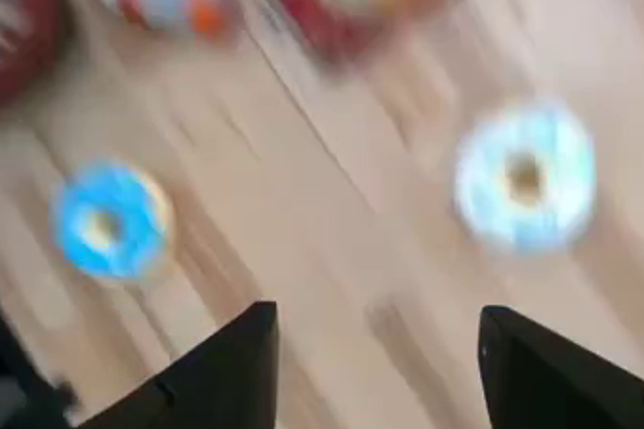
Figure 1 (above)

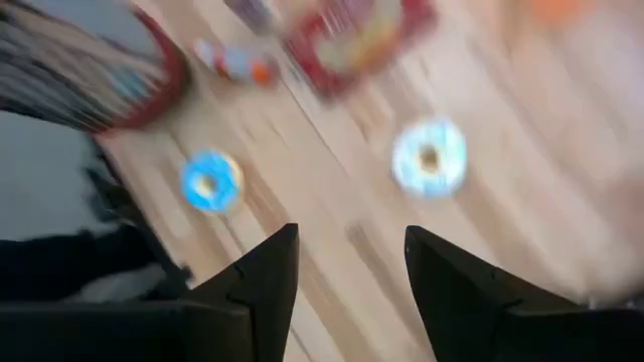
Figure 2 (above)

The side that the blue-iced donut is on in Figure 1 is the right.
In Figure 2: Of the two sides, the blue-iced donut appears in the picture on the right.
